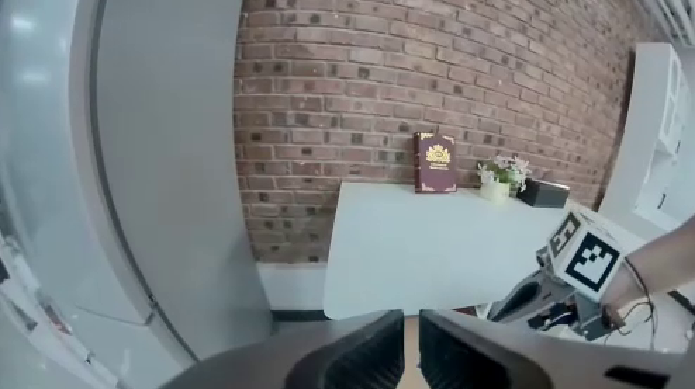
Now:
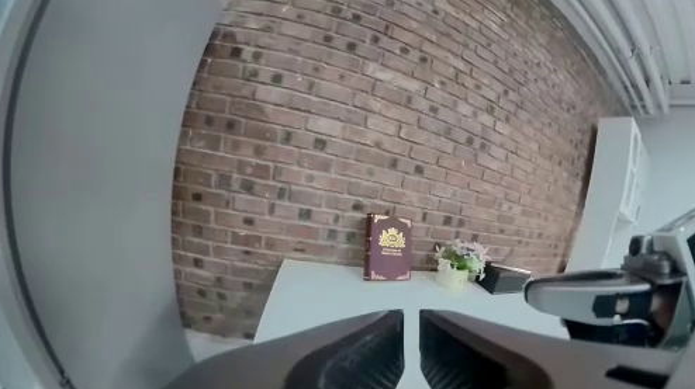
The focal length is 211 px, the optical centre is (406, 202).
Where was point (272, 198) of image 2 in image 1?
[326, 128]
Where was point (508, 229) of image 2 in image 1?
[547, 150]
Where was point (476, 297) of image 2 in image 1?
[517, 209]
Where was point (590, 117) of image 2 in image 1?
[627, 41]
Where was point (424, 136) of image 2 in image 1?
[460, 57]
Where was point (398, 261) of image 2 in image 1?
[445, 175]
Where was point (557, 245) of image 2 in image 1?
[596, 171]
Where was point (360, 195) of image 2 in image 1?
[405, 117]
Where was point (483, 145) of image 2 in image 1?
[518, 64]
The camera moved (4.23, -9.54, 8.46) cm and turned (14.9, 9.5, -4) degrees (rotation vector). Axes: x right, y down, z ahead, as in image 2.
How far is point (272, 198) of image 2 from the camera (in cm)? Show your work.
In image 1: (326, 128)
Lens distortion: too large to triangulate
Depth by eye ≈ 62.6 cm
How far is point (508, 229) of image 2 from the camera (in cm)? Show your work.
In image 1: (547, 150)
Lens distortion: too large to triangulate
Depth by eye ≈ 105.8 cm
